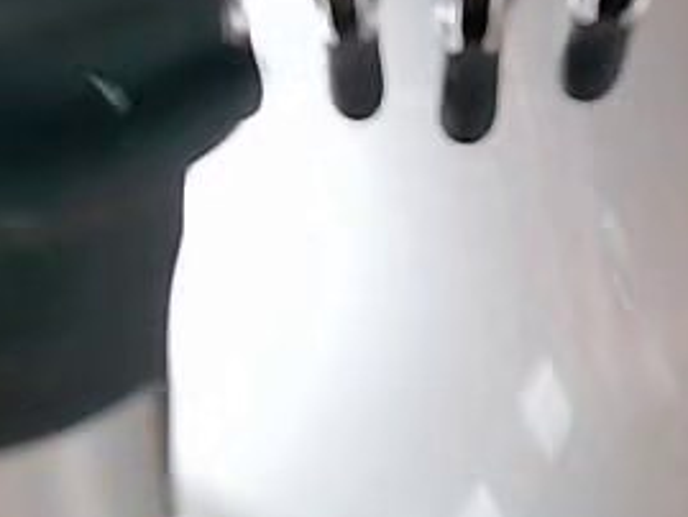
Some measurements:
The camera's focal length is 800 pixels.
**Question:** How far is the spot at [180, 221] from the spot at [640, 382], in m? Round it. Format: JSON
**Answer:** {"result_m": 0.42}

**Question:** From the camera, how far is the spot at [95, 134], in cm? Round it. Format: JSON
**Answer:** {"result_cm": 6}

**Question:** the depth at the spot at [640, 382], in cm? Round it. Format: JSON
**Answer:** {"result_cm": 45}

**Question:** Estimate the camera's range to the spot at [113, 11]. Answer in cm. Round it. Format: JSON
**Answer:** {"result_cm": 6}

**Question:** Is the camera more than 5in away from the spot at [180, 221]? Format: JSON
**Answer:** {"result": false}

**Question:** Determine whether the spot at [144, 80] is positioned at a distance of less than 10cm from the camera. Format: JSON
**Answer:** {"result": true}

